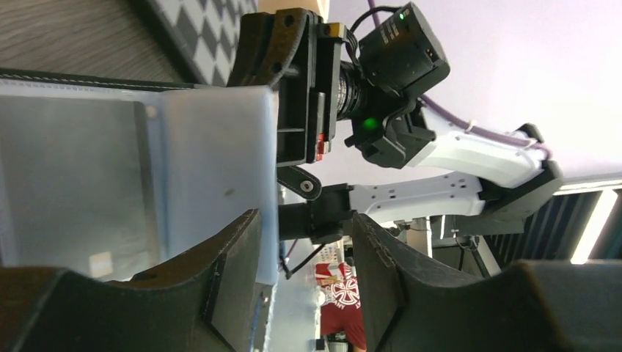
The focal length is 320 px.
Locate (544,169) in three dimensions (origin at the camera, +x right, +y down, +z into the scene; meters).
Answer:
(0.294, -0.010, 0.394)

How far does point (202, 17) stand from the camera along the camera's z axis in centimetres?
33.0

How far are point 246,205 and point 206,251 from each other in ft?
0.25

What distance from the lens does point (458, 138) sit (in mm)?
355

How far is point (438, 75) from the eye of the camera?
0.900ft

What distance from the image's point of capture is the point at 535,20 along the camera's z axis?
2.057ft

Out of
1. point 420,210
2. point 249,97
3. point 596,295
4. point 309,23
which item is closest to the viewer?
point 596,295

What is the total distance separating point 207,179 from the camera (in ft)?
0.54

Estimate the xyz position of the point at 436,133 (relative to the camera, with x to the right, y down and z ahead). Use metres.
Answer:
(0.135, -0.046, 0.341)

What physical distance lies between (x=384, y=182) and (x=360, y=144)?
1.864 ft

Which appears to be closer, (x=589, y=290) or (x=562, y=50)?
(x=589, y=290)

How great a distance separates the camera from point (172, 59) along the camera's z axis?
290mm

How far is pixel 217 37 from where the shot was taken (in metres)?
0.37

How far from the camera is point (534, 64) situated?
2.222 ft

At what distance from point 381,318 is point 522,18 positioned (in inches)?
30.01

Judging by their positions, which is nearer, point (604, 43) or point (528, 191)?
point (528, 191)

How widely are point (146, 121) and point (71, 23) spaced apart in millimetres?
91
